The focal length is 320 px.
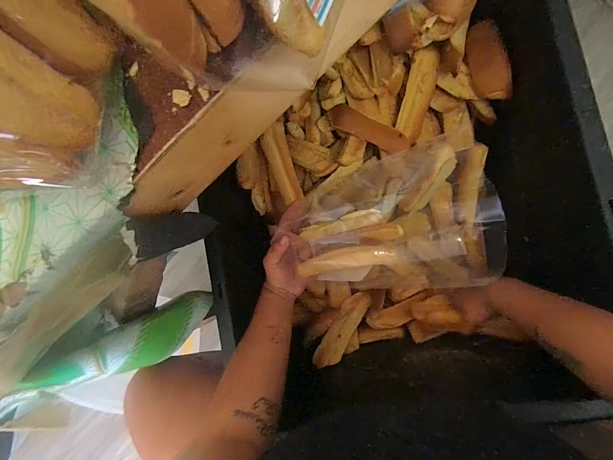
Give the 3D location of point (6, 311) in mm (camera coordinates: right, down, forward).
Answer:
(-175, 47, 184)

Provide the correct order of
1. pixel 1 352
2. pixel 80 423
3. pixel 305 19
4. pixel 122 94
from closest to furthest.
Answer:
pixel 305 19 → pixel 122 94 → pixel 1 352 → pixel 80 423

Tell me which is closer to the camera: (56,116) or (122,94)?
(56,116)

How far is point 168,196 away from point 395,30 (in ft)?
1.221

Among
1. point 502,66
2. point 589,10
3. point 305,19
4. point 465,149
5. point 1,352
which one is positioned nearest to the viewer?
point 305,19

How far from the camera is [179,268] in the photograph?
821 mm

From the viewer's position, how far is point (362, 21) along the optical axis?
207mm

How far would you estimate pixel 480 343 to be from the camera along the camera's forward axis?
1.511 ft

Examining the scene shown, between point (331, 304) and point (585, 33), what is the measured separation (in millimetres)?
782

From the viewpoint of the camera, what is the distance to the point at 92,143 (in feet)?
0.530

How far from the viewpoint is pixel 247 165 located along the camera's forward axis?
494 millimetres

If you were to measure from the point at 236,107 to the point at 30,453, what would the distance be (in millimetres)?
1200

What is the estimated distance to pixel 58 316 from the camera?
0.224 m

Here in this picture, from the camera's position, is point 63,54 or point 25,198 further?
point 25,198

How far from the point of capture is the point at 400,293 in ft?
1.933

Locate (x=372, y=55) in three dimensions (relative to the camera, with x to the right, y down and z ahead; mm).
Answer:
(94, -248, 450)

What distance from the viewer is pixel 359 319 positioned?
546 millimetres

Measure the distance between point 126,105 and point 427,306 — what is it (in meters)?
0.490

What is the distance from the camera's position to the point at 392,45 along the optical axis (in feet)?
1.369

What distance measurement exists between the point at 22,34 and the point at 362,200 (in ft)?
1.698

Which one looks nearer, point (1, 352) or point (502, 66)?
point (1, 352)

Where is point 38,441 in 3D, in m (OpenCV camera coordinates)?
(-0.730, 0.576, 0.860)
